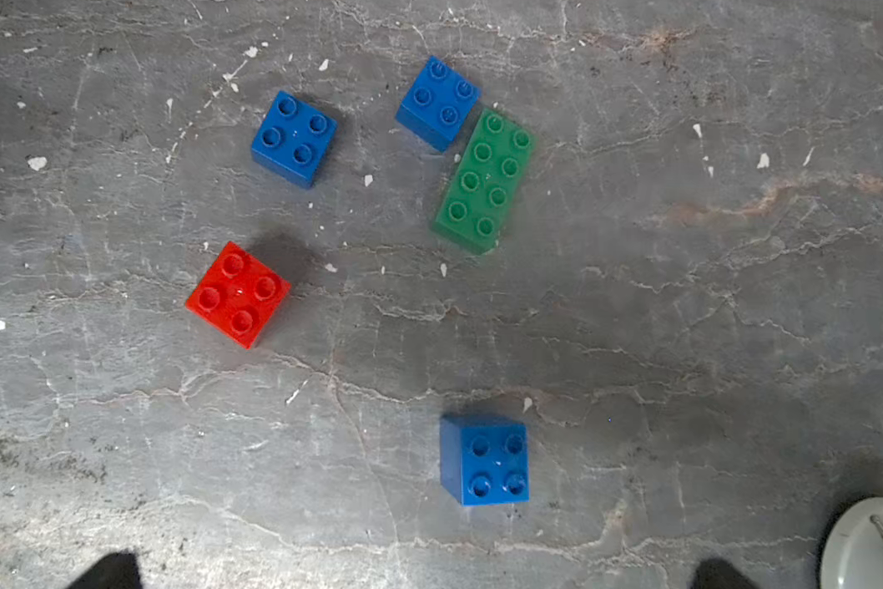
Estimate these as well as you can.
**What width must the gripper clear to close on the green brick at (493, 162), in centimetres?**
3 cm

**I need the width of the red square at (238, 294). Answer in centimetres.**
3 cm

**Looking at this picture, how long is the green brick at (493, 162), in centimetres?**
7 cm

